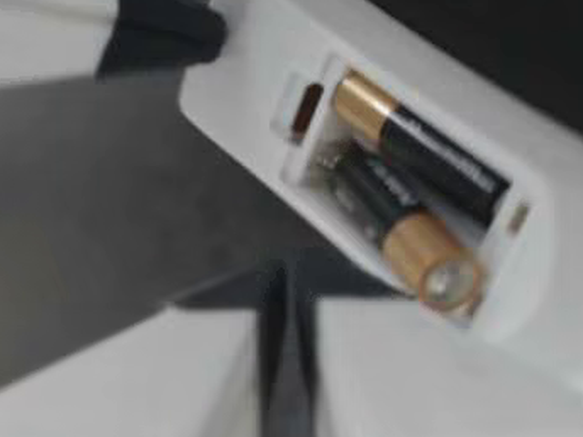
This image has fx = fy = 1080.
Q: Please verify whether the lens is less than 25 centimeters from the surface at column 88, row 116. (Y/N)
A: N
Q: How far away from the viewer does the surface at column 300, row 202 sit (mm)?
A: The surface at column 300, row 202 lies at roughly 245 millimeters from the camera.
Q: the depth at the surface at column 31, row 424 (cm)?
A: Measured from the camera, the surface at column 31, row 424 is 7.2 centimeters away.
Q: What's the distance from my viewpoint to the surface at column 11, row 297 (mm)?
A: The surface at column 11, row 297 lies at roughly 394 millimeters from the camera.
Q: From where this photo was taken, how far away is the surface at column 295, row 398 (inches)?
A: From where the picture was taken, the surface at column 295, row 398 is about 11.1 inches away.
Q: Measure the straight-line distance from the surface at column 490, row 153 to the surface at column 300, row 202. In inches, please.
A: The distance of the surface at column 490, row 153 from the surface at column 300, row 202 is about 2.1 inches.
